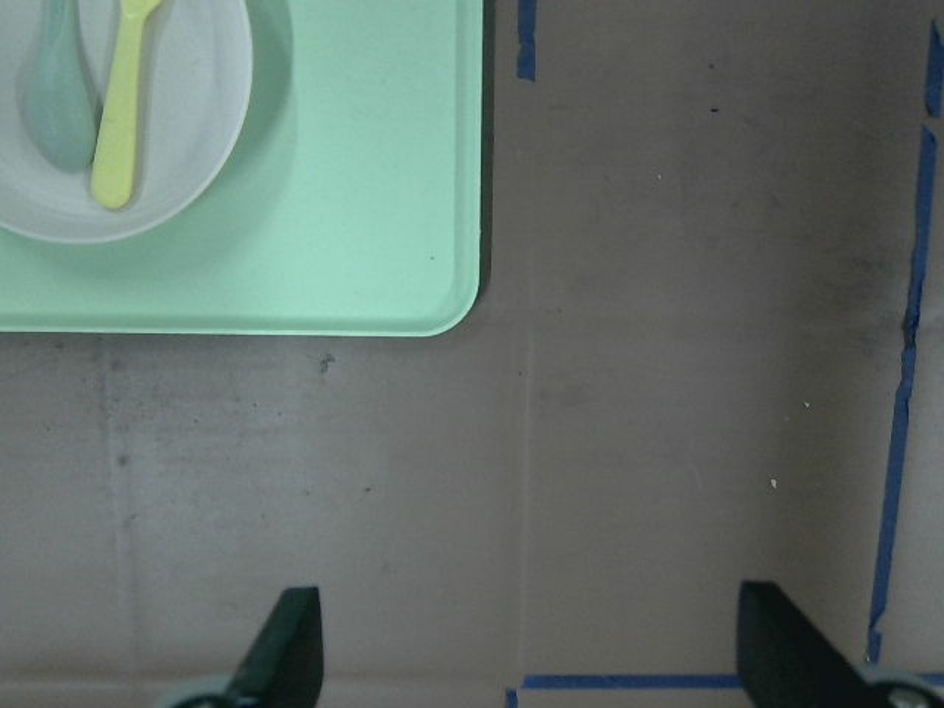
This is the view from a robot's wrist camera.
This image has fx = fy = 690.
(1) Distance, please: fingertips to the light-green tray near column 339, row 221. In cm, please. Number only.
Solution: 27.9
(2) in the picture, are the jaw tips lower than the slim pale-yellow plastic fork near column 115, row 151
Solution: Yep.
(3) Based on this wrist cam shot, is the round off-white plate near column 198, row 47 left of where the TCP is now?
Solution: Yep.
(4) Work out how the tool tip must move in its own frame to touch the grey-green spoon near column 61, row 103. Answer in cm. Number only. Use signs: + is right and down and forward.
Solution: (-23.5, -17.0, 21.9)
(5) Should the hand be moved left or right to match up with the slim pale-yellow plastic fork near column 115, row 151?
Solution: left
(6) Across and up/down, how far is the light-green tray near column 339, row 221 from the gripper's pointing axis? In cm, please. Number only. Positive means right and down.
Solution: (-9.1, -11.0)
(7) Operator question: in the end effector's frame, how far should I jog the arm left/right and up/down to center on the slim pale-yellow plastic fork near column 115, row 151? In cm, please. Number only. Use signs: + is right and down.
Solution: (-20.9, -14.6)
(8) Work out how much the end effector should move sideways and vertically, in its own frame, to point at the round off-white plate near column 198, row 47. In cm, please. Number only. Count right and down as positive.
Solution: (-16.4, -20.2)
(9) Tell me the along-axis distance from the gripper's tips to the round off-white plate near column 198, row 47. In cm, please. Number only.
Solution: 23.1
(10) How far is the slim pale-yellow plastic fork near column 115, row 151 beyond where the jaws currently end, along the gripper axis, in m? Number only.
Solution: 0.224
